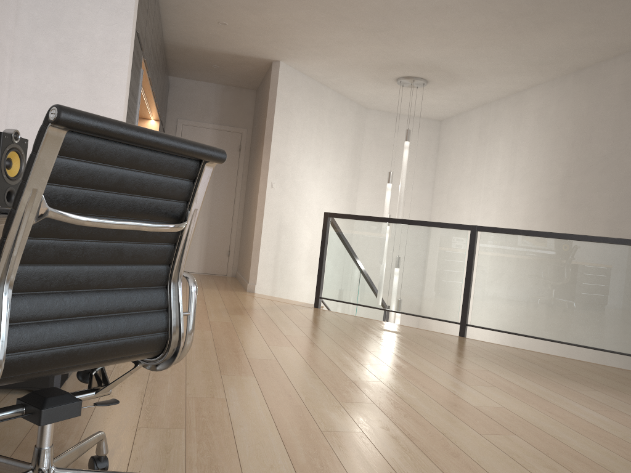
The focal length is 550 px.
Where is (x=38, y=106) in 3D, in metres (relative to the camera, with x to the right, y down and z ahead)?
(-1.53, -0.72, 3.01)

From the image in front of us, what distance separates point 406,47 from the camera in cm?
541

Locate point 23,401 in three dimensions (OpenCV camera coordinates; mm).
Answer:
(-692, 391, 1296)

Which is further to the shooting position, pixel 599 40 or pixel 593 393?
pixel 599 40

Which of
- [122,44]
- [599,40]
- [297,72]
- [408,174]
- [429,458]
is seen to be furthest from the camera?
[408,174]

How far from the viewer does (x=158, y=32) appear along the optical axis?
16.1 feet

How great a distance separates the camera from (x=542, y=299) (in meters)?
4.56

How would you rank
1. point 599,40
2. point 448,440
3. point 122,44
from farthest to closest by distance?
point 599,40 > point 122,44 > point 448,440

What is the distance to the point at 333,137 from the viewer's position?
24.5ft

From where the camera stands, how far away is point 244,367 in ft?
10.0

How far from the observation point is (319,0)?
4527mm

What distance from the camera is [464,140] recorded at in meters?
7.70

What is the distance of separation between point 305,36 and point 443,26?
1378 millimetres

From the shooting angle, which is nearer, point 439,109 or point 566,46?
point 566,46

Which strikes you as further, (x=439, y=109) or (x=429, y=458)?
(x=439, y=109)

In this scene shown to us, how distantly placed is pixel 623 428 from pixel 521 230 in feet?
7.21

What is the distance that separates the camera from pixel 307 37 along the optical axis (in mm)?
5440

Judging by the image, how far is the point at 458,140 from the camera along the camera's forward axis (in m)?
7.88

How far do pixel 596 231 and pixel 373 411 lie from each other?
3530mm

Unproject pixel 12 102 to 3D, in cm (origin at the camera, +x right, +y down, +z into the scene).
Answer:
(-165, -73, 298)

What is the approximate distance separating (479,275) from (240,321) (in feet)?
6.96

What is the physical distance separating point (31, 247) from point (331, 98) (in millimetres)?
6563

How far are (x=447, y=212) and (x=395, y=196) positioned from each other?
0.84 metres
